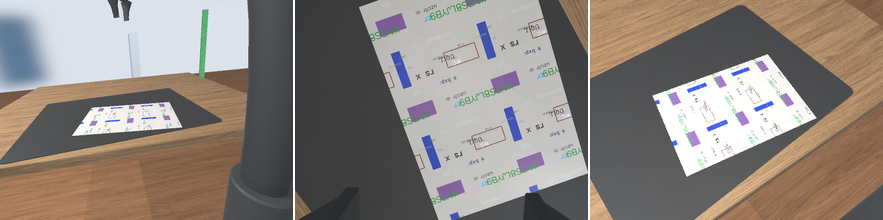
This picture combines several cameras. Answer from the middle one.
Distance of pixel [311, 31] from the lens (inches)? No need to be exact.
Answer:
I'd say 15in.
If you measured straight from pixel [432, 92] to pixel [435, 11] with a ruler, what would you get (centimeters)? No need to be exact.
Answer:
Around 10cm, point to point.
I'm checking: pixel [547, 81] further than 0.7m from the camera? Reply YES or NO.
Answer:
NO
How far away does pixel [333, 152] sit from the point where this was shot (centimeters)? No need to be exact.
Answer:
Around 41cm.
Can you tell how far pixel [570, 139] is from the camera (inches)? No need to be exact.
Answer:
Somewhere near 16in.
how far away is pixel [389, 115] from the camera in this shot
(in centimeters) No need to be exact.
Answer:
Pixel [389, 115] sits about 40cm away.
